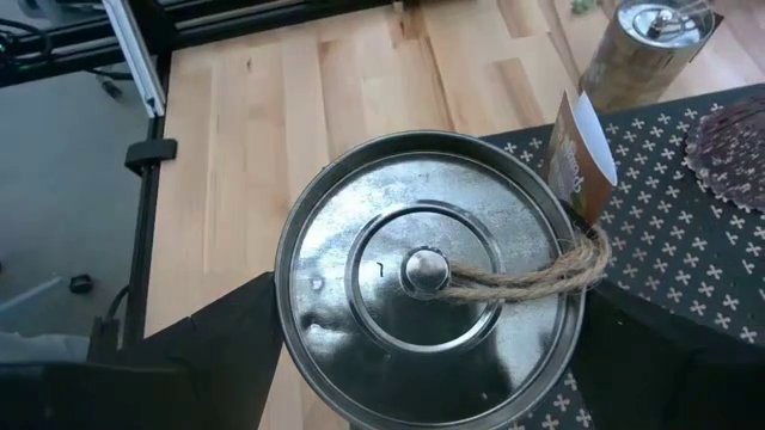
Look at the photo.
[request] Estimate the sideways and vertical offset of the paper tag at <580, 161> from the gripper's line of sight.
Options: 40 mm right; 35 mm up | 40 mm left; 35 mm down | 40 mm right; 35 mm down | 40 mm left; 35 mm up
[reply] 40 mm right; 35 mm up
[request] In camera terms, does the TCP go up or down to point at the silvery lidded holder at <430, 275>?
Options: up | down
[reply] up
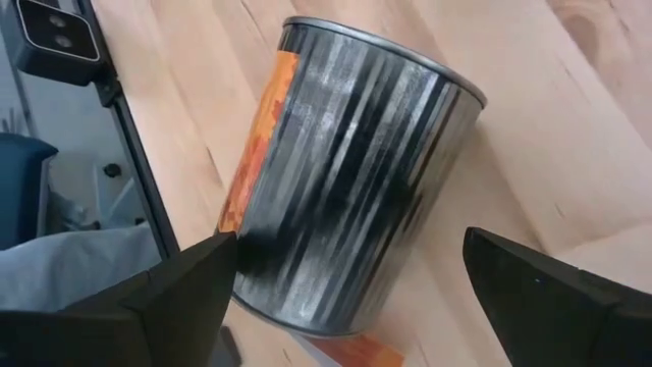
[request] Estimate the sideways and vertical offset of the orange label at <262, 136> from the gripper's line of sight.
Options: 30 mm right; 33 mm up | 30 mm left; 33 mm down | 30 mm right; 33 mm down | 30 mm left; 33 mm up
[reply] 30 mm left; 33 mm up
